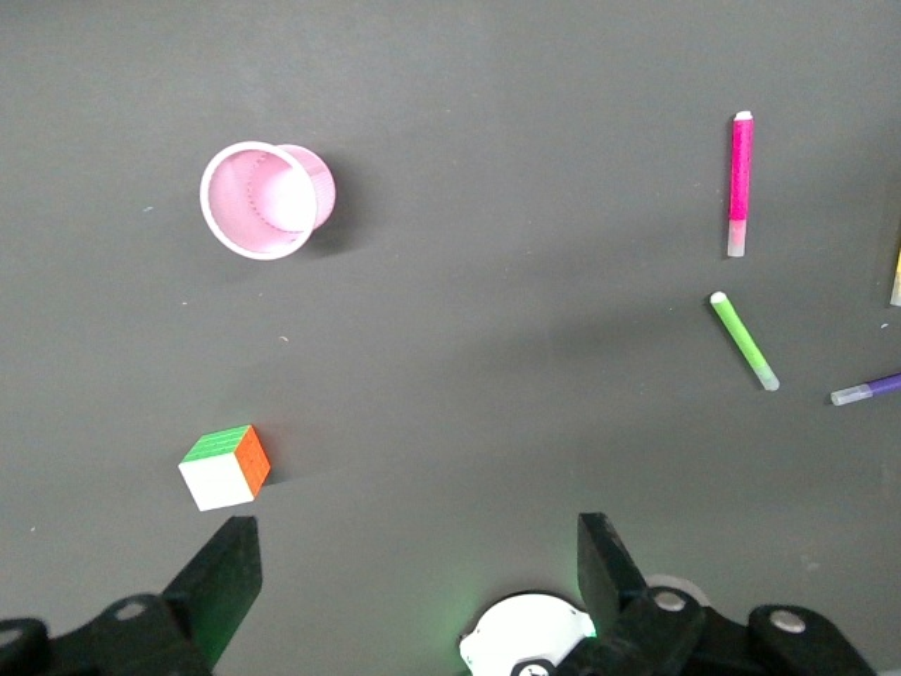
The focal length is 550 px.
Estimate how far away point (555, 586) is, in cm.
69.2
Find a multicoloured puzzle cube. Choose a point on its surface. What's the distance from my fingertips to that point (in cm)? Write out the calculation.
Where the fingertips would meet: pixel (420, 550), depth ≈ 16.4 cm
Multicoloured puzzle cube: pixel (225, 466), depth ≈ 56.0 cm
Ahead = object depth - fingertip depth = 56.0 - 16.4 = 39.6 cm
Right of the fingertips ≈ -22.6 cm
Down from the fingertips ≈ 6.4 cm
Total distance = √(ahead² + right² + down²) = √(39.6² + (-22.6)² + 6.4²) = 46.0 cm
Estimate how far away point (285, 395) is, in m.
0.592
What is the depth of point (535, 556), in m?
0.675
